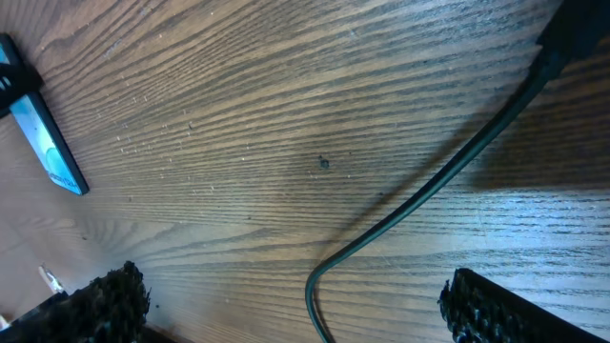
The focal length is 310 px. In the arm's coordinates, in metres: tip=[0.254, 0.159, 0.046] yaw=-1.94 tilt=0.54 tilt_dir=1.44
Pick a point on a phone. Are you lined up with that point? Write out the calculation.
Phone: pixel (34, 120)
Where the gripper would land: (367, 190)
Error right in the image ~ -0.322 m
Error up in the image ~ -0.032 m (measured parallel to the ground, though from here the point appears above the landing spot)
Image right, in the arm's axes = (cos(yaw), sin(yaw)) = (cos(-1.94), sin(-1.94)) = (-0.361, -0.933)
Image up, in the arm's axes = (-sin(yaw), cos(yaw)) = (0.933, -0.361)
Move = error right * image right + error up * image up = -0.322 * (-0.361, -0.933) + (-0.032) * (0.933, -0.361) = (0.086, 0.312) m
Goal = tip + move = (0.254, 0.159) + (0.086, 0.312) = (0.340, 0.471) m
Length of the move = sqrt(0.086**2 + 0.312**2) = 0.324 m
Lined up (within 0.02 m)? 0.324 >= 0.02, so no
